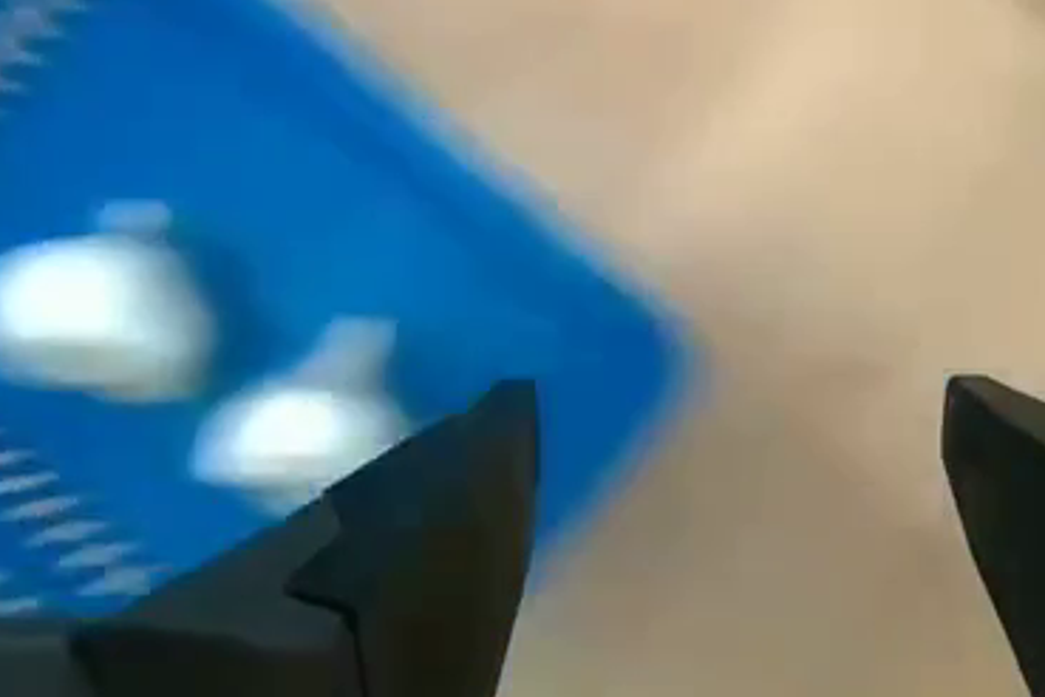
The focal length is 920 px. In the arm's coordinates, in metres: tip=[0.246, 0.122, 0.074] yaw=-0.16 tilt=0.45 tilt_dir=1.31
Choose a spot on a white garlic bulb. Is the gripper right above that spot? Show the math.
White garlic bulb: pixel (86, 310)
Spot straight below the gripper: (688, 408)
Error right in the picture ≈ -0.110 m
Error up in the picture ≈ 0.019 m
Picture right, in the arm's axes = (cos(yaw), sin(yaw)) = (cos(-0.16), sin(-0.16)) = (0.987, -0.159)
Picture up, in the arm's axes = (-sin(yaw), cos(yaw)) = (0.159, 0.987)
Move = error right · picture right + error up · picture up = -0.110 · (0.987, -0.159) + 0.019 · (0.159, 0.987) = (-0.106, 0.036) m
Goal = tip + move = (0.246, 0.122) + (-0.106, 0.036) = (0.140, 0.158) m
Length of the move = √((-0.106)² + 0.036²) = 0.112 m
Lined up (within 0.02 m)? 0.112 ≥ 0.02, so no
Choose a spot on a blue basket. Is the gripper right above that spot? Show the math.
Blue basket: pixel (21, 63)
Spot straight below the gripper: (688, 408)
Error right in the picture ≈ -0.136 m
Error up in the picture ≈ 0.069 m
Picture right, in the arm's axes = (cos(yaw), sin(yaw)) = (cos(-0.16), sin(-0.16)) = (0.987, -0.159)
Picture up, in the arm's axes = (-sin(yaw), cos(yaw)) = (0.159, 0.987)
Move = error right · picture right + error up · picture up = -0.136 · (0.987, -0.159) + 0.069 · (0.159, 0.987) = (-0.123, 0.090) m
Goal = tip + move = (0.246, 0.122) + (-0.123, 0.090) = (0.123, 0.212) m
Length of the move = √((-0.123)² + 0.090²) = 0.152 m
Lined up (within 0.02 m)? 0.152 ≥ 0.02, so no
